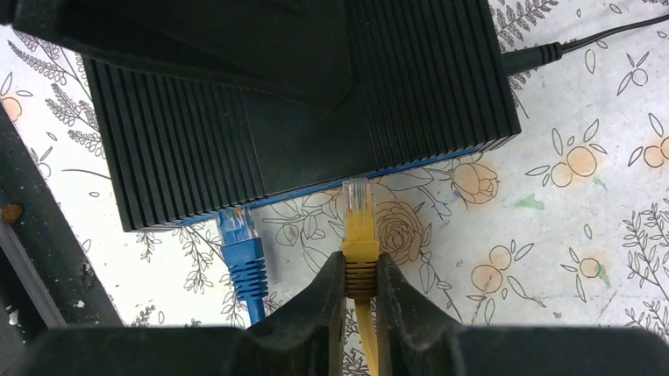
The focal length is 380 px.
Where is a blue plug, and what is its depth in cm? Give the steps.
Location: (242, 249)
Endpoints: (229, 269), (263, 261)
Size in pixels = √((263 - 229)² + (269 - 261)²) = 35 px
Actual size ≈ 1.2 cm
Distance = focal length · actual size / size in pixels = 380 · 1.2 / 35 = 13.0 cm
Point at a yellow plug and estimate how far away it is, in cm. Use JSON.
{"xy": [360, 244], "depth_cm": 13.5}
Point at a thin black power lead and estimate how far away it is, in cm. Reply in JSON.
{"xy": [525, 59], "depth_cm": 13.4}
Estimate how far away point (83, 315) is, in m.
0.17
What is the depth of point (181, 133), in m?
0.13
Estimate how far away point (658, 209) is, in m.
0.15
